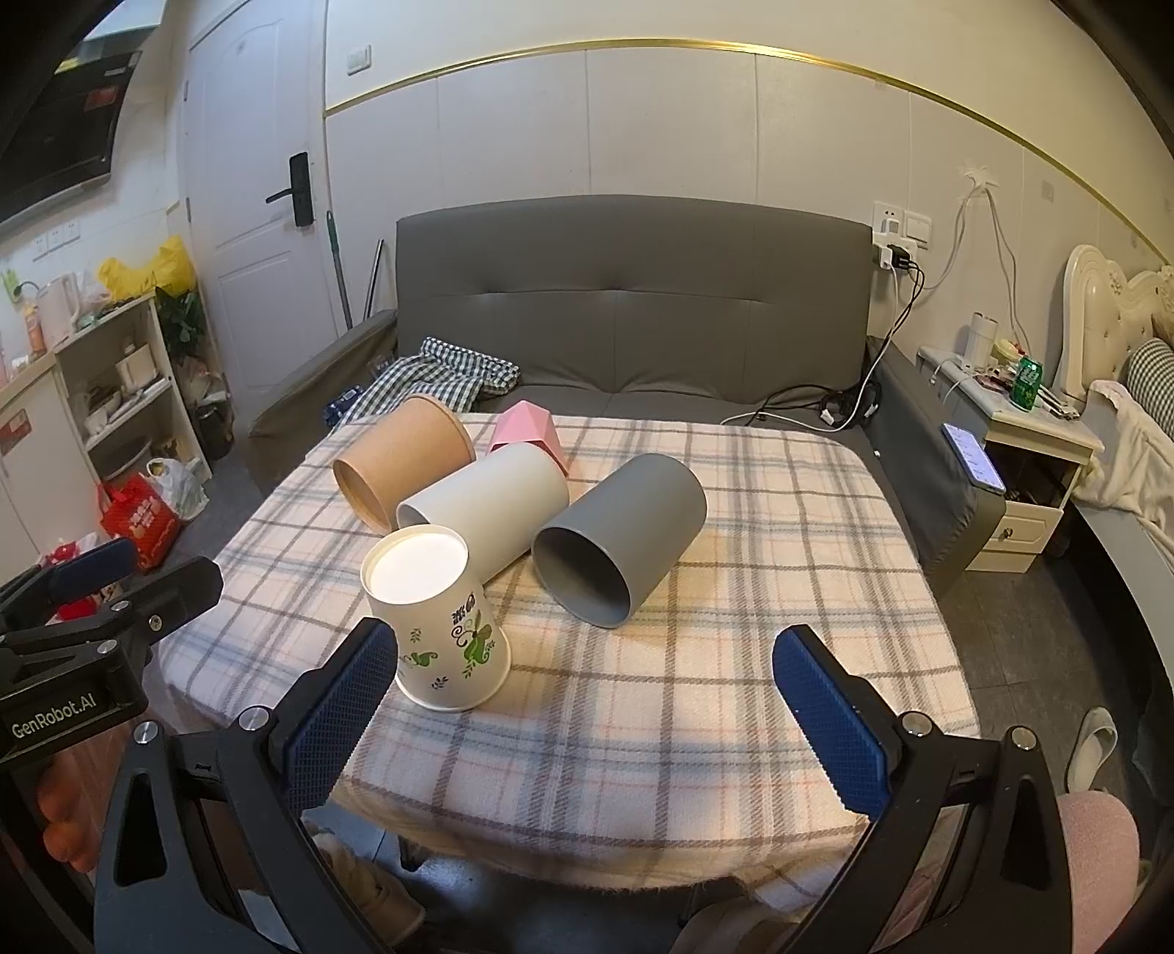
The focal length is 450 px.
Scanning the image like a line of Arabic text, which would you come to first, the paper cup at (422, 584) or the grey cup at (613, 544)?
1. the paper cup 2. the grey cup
2
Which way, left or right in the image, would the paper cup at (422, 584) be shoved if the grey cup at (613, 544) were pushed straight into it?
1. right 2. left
2
